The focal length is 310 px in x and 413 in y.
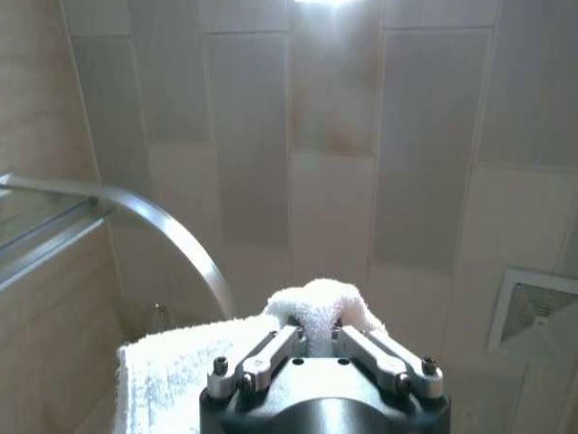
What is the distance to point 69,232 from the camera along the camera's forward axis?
0.84m

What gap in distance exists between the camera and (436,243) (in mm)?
1077

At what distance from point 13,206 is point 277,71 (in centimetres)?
95.6

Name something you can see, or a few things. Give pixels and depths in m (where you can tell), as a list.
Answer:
- towel (180,380)
- chrome rail (142,208): 0.886 m

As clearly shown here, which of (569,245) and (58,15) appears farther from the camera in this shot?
(58,15)

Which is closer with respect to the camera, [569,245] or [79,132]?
[569,245]

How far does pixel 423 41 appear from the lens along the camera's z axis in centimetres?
92.6

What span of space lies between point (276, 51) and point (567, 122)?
2.935 ft

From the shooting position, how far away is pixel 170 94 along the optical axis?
1220mm

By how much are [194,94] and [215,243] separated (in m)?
0.46

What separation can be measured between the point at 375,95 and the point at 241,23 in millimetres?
491

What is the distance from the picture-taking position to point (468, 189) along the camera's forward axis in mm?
999

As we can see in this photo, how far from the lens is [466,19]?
2.884 ft

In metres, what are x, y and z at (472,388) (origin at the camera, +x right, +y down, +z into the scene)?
(0.720, 0.506, 1.188)

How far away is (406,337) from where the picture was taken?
1206 millimetres

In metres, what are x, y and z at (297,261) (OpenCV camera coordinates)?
(0.031, 0.136, 1.253)

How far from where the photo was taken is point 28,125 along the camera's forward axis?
114.9cm
